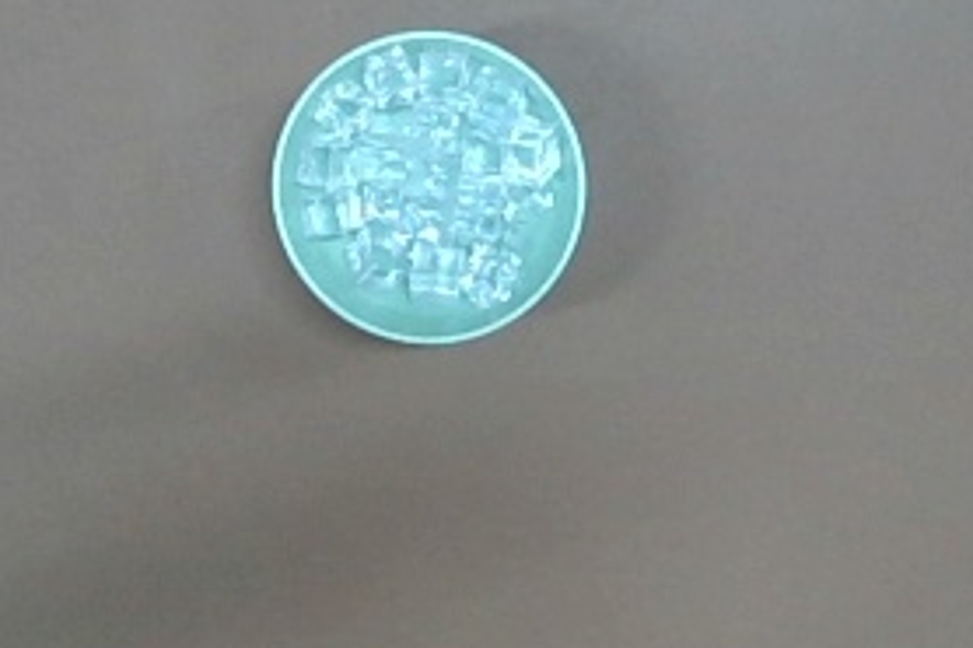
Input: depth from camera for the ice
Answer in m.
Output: 0.598
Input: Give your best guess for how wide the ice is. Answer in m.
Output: 0.108
